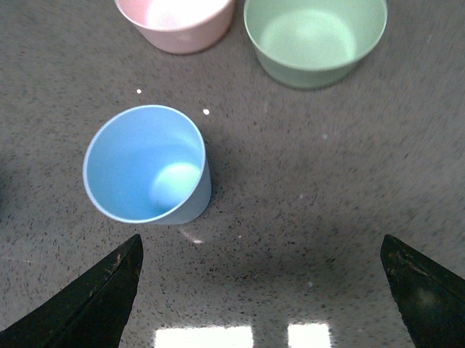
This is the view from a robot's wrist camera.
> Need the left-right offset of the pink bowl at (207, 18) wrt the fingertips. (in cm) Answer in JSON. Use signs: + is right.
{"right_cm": -3.2}
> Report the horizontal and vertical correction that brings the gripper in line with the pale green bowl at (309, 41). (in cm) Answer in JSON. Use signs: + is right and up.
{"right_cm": 6.7, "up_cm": 4.4}
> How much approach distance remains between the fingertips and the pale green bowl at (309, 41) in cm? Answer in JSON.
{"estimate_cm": 24.1}
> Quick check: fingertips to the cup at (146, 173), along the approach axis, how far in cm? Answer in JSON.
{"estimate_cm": 13.3}
